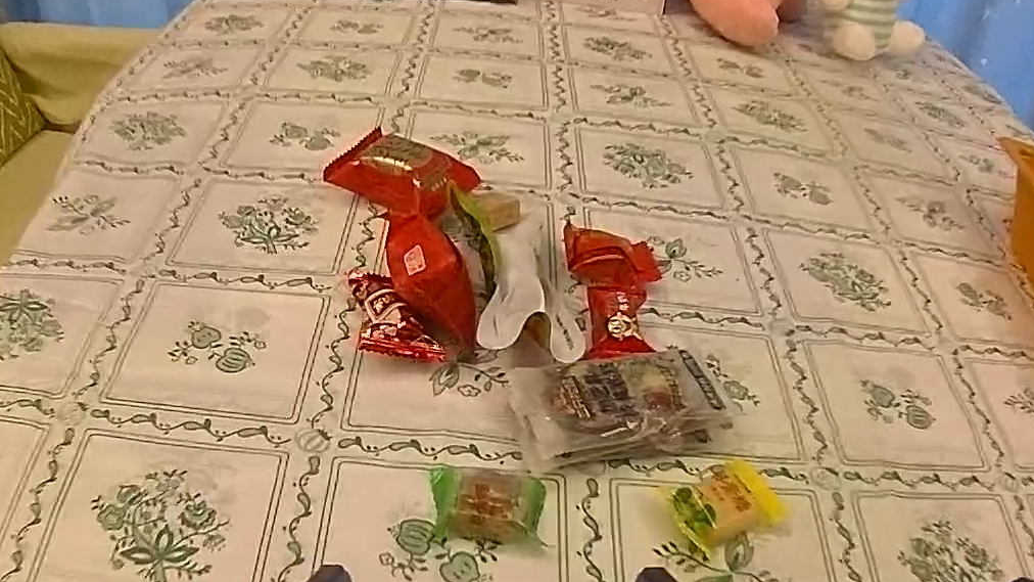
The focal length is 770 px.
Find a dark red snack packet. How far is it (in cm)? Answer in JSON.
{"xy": [392, 172], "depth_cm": 35.7}
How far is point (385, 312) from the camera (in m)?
0.304
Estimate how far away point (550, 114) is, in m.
0.457
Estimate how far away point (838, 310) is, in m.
0.357
